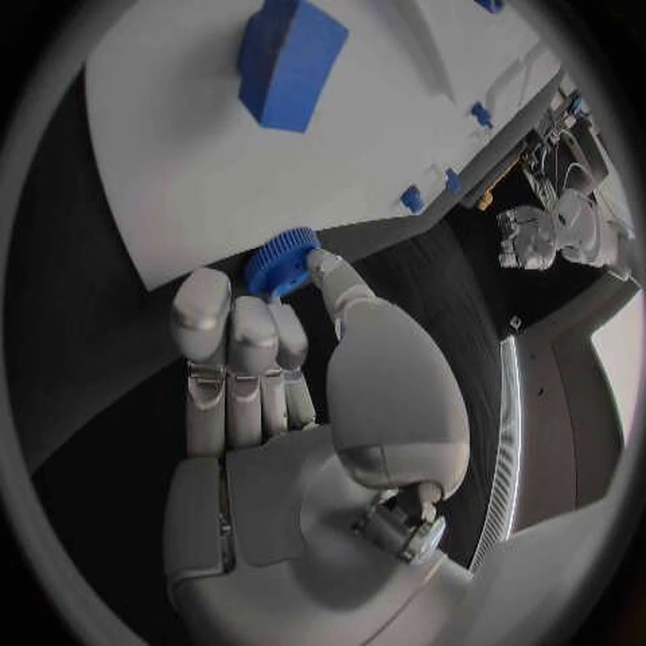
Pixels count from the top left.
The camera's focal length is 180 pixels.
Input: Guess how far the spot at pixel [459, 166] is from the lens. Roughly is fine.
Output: Its depth is about 18 cm.
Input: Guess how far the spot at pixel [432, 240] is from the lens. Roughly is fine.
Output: Its depth is about 142 cm.
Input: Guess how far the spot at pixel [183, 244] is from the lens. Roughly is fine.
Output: Its depth is about 7 cm.
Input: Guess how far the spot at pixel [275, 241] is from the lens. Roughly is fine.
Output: Its depth is about 11 cm.
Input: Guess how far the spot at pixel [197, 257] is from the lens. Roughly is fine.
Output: Its depth is about 8 cm.
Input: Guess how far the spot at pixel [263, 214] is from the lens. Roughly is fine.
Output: Its depth is about 9 cm.
